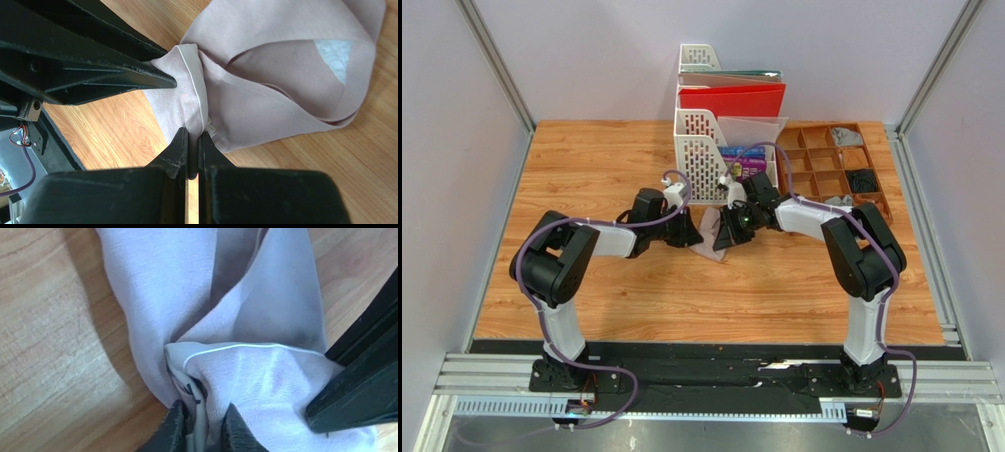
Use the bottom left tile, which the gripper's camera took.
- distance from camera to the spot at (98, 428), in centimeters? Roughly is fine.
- Depth: 14 centimeters.
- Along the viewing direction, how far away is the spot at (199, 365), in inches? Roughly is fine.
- Looks like 5 inches.
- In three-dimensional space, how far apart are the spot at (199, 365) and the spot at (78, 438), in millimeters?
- Somewhere around 44 millimeters.
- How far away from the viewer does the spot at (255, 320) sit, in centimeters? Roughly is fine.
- 16 centimeters or so.
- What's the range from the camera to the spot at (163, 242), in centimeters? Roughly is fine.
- Looks like 14 centimeters.
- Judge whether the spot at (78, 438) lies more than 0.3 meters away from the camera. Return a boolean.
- false
